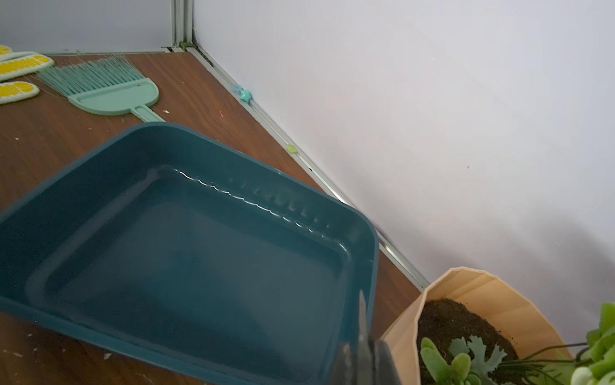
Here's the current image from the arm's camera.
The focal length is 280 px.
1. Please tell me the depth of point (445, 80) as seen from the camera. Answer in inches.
13.7 inches
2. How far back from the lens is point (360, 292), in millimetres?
374 millimetres
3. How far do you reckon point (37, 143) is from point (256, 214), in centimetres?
30.2 centimetres
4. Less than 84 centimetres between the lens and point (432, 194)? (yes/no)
yes
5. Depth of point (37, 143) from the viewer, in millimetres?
451 millimetres
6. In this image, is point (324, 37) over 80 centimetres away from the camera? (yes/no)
no
